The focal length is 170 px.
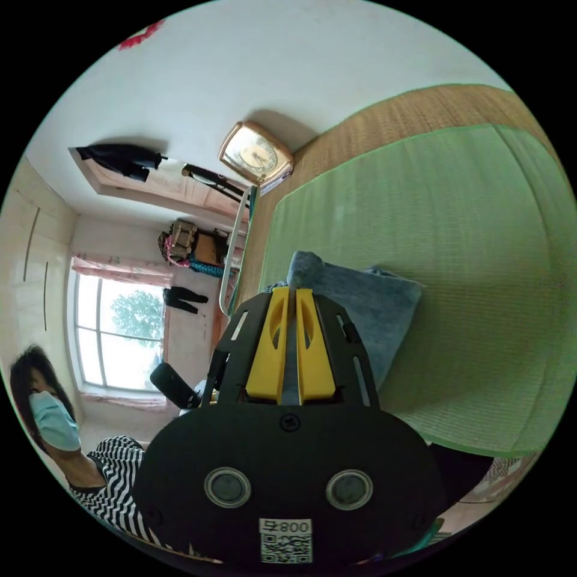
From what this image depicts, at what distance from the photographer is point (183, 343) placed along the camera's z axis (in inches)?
111.42

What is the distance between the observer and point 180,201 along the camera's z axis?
1663 millimetres

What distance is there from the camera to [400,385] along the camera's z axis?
0.891 feet

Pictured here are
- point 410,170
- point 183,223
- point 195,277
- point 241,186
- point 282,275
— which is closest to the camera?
point 410,170

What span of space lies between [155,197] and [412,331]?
2.57 meters

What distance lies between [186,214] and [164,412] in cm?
391.8

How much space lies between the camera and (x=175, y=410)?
267.7 centimetres

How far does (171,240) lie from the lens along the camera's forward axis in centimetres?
196.4

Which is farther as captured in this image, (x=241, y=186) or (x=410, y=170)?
(x=241, y=186)

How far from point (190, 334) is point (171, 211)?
225.3 cm

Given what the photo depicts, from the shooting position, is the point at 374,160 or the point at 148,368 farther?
the point at 148,368

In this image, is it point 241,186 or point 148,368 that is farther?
point 148,368

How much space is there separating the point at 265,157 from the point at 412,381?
3.591 feet

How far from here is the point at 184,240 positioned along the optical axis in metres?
2.04

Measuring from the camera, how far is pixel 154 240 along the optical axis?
2352 mm

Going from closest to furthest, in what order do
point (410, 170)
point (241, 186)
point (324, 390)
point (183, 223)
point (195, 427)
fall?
point (195, 427)
point (324, 390)
point (410, 170)
point (241, 186)
point (183, 223)

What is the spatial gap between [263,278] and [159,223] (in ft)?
8.89

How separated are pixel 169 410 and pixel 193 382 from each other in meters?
0.99

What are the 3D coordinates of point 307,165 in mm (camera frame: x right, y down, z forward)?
(76, -595, 650)

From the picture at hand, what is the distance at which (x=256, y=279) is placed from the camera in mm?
855

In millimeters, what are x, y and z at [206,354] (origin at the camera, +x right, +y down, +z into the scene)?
(-1750, 1244, 3118)

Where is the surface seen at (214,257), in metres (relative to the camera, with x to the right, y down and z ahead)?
(-1.209, -0.574, 2.468)

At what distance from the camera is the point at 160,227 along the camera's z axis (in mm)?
2273
